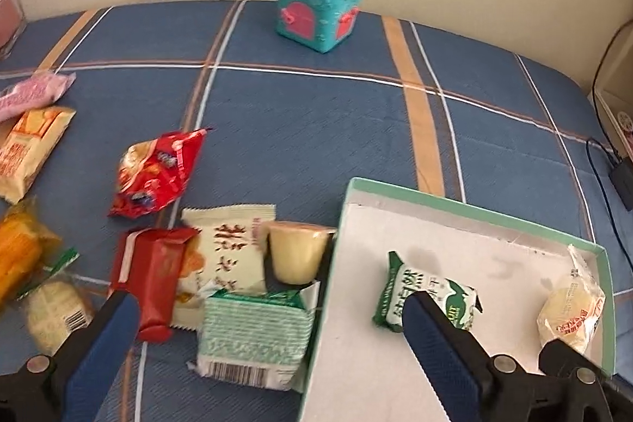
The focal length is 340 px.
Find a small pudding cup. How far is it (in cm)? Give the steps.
Location: (297, 256)
Edge pixels: (268, 251), (322, 256)
Size in pixels = √((322 − 268)² + (256 − 251)²) = 54 px
Physical size ≈ 3.3 cm
Depth = focal length × physical size ÷ size in pixels = 340 × 3.3 ÷ 54 = 20.8 cm
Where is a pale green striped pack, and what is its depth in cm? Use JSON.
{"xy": [253, 330], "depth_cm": 16.9}
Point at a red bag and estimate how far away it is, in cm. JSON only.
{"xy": [158, 172], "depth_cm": 21.1}
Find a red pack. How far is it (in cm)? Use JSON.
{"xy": [156, 279], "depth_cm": 18.1}
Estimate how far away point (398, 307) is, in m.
0.18
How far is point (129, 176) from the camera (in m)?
0.20
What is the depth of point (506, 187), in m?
0.26
